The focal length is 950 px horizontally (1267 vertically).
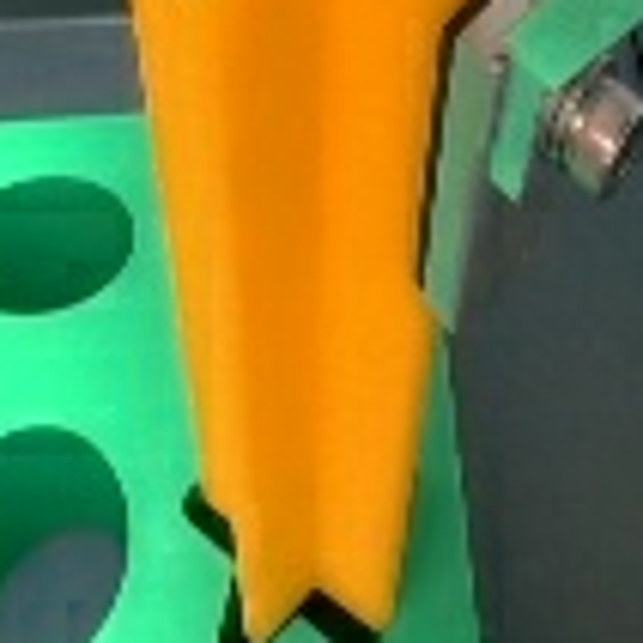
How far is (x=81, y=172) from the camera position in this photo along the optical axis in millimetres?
288

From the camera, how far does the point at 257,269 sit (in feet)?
0.458

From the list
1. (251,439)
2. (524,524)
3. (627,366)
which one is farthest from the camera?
(627,366)

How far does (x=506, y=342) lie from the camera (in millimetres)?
323

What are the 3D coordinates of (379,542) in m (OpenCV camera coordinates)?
(0.012, 0.034, 0.196)

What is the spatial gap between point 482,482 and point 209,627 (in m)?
0.107

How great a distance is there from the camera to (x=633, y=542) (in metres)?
0.292

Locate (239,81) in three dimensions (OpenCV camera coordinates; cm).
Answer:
(-1.0, -2.2, 11.6)

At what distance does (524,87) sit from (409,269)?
0.123 feet

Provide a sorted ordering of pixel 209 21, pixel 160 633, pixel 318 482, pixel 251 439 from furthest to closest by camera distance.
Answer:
1. pixel 160 633
2. pixel 318 482
3. pixel 251 439
4. pixel 209 21

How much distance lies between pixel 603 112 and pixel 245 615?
0.139 metres

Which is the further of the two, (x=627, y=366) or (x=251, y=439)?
(x=627, y=366)

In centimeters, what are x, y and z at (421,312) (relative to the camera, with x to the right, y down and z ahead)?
(1.5, -0.1, 14.4)

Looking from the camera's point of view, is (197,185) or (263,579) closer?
(197,185)

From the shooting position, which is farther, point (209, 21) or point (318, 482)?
point (318, 482)

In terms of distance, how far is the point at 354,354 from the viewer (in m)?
0.159

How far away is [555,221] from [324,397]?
0.640 feet

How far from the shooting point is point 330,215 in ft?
0.461

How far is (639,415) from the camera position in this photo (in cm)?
31.0

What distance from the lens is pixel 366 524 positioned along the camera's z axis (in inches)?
7.59

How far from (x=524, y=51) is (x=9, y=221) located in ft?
0.739

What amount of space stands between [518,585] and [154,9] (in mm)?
200

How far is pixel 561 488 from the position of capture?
0.300 meters
